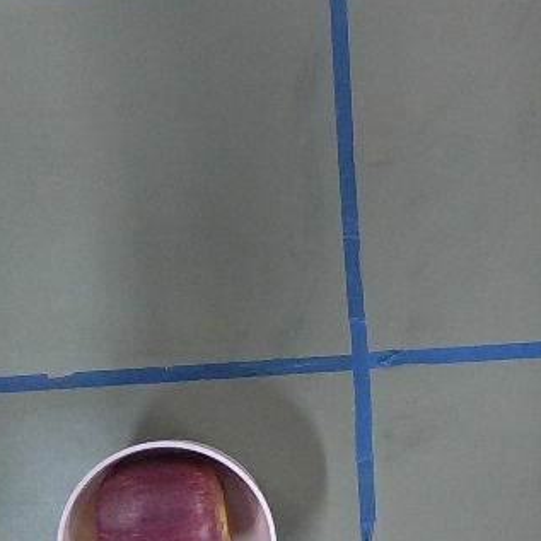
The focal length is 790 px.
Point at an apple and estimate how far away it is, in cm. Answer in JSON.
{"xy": [162, 517], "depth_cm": 44.4}
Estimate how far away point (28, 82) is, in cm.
46.9
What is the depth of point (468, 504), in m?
0.498
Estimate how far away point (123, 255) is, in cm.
47.9
